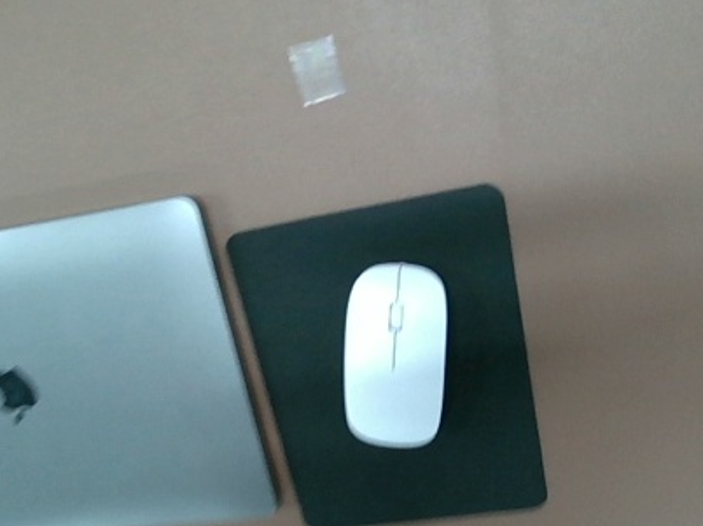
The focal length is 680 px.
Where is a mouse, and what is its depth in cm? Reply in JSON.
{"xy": [396, 334], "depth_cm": 38.7}
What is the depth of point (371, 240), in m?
0.383
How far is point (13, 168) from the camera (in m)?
0.394
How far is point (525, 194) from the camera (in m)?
0.365
